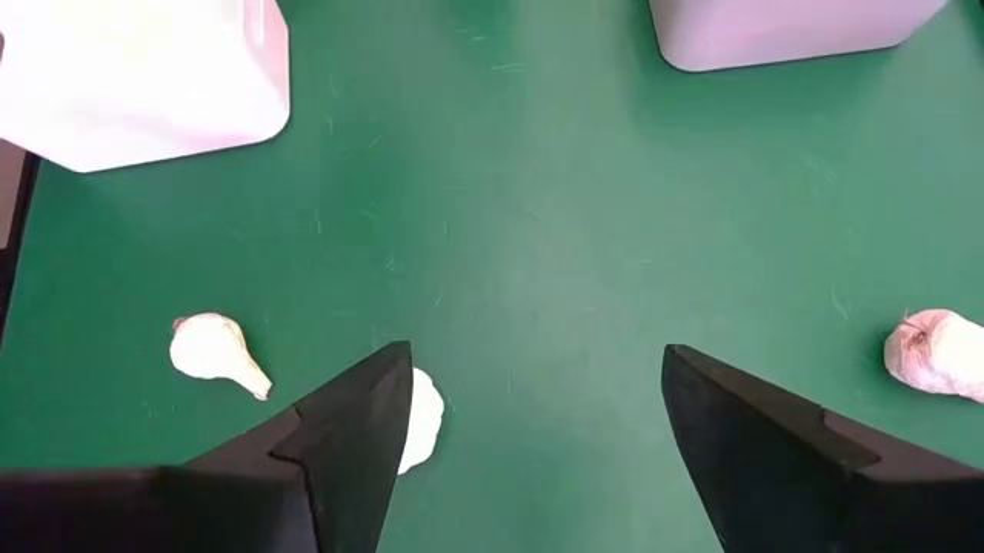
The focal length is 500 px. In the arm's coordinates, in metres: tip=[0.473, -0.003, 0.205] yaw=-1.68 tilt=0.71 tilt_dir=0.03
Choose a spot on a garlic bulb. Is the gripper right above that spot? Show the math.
Garlic bulb: at (209, 355)
Going straight down, the gripper lands at: (550, 424)
Offset right in the picture: about -0.201 m
Offset up in the picture: about 0.037 m
Picture right, in the arm's axes = (cos(yaw), sin(yaw)) = (cos(-1.68), sin(-1.68)) = (-0.109, -0.994)
Picture up, in the arm's axes = (-sin(yaw), cos(yaw)) = (0.994, -0.109)
Move = offset right * picture right + offset up * picture up = -0.201 * (-0.109, -0.994) + 0.037 * (0.994, -0.109) = (0.059, 0.196) m
Goal = tip + move = (0.473, -0.003) + (0.059, 0.196) = (0.532, 0.193) m
Distance to move = sqrt(0.059^2 + 0.196^2) = 0.205 m
Lined up (within 0.02 m)? 0.205 >= 0.02, so no
